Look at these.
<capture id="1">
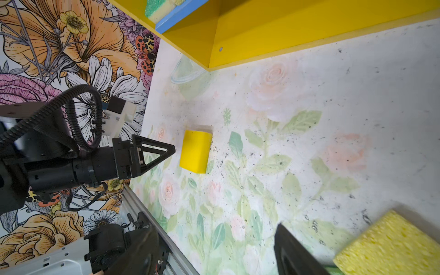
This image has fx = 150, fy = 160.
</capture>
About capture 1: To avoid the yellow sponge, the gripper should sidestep left.
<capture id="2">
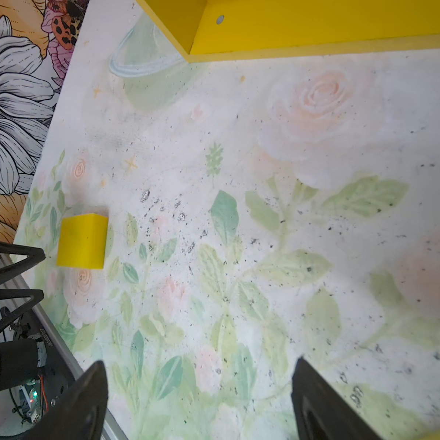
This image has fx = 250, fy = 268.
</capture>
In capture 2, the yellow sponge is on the left.
